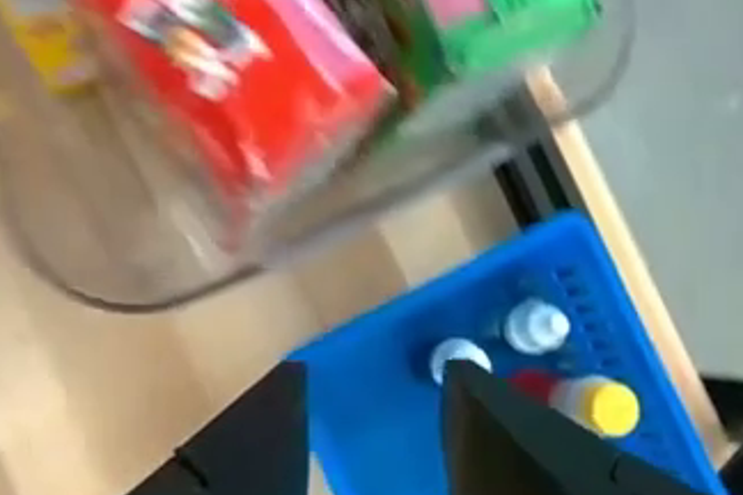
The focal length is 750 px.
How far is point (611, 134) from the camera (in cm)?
121.6
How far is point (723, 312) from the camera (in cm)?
121.8
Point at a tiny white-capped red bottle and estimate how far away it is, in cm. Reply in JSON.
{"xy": [535, 326], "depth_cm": 25.4}
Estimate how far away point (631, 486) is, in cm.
6.8
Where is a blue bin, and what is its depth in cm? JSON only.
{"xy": [372, 390], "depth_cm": 28.3}
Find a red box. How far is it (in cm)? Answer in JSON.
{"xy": [223, 28], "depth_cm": 15.8}
